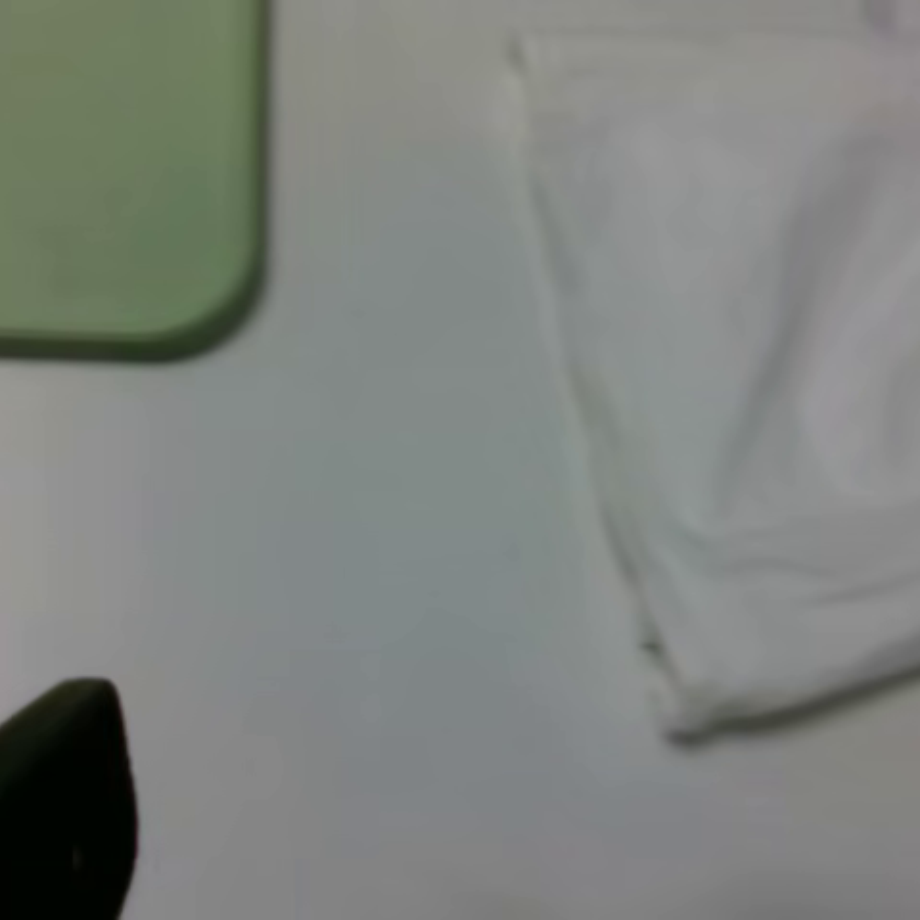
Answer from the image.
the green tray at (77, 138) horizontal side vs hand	Left.
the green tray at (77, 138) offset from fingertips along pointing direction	0.209 metres.
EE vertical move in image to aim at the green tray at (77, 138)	Up.
